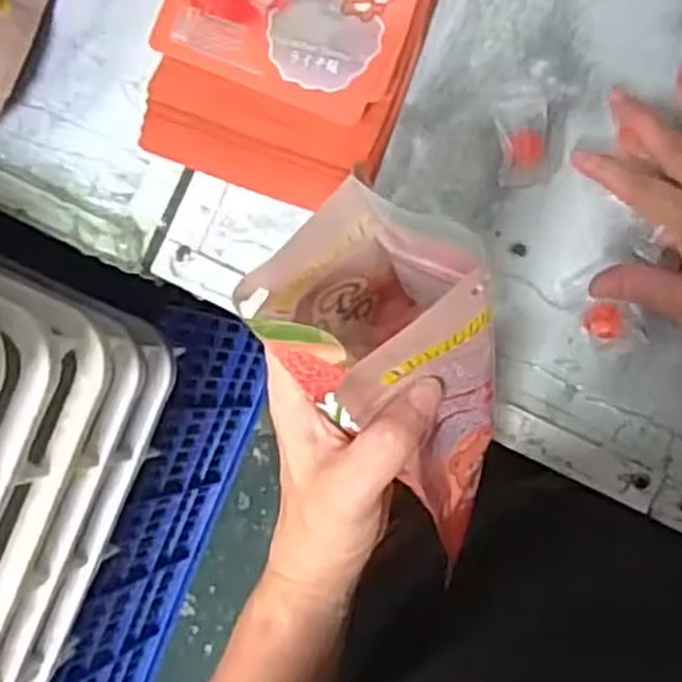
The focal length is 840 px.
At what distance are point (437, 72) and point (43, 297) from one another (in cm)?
32.9

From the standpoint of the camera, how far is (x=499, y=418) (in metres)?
0.514

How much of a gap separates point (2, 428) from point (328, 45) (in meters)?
0.332

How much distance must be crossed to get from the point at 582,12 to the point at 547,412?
0.830 feet

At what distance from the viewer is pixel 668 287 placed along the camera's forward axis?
1.464 feet

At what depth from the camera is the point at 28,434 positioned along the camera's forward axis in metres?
0.594

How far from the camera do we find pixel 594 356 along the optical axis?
502 mm

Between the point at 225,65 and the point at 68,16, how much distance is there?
5.53 inches

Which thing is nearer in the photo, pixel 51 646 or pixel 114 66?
pixel 114 66

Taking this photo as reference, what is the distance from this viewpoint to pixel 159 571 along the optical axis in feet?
3.707

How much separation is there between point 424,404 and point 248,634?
5.69 inches

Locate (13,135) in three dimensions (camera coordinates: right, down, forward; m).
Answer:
(-0.227, -0.144, 0.613)

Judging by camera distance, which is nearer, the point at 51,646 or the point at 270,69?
the point at 270,69

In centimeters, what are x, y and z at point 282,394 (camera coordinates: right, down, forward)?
(-2.5, 2.4, 38.2)

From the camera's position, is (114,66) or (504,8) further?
(114,66)

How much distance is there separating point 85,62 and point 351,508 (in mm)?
403

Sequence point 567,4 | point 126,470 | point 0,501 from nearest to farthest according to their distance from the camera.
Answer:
point 567,4
point 0,501
point 126,470

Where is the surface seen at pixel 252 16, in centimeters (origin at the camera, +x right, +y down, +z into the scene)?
(-5.4, -20.5, 53.7)

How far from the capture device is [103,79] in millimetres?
599

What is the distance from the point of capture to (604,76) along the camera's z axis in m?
0.513

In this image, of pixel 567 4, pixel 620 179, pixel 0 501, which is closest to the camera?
pixel 620 179

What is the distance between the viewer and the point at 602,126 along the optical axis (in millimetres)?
511

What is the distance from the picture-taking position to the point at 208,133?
560mm
